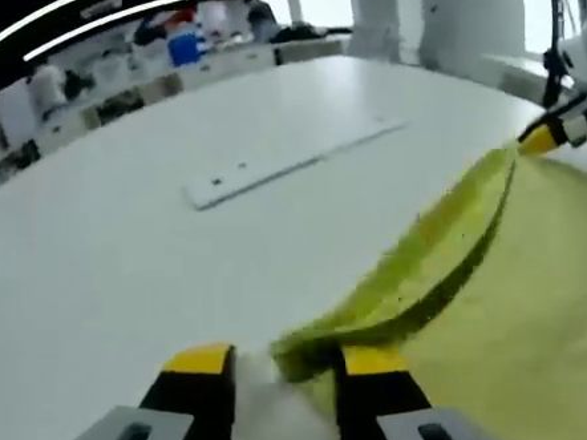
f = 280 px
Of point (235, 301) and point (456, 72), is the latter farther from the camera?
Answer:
Yes.
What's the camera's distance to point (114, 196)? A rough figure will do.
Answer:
About 262 mm.
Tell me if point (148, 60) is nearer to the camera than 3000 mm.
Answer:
Yes.
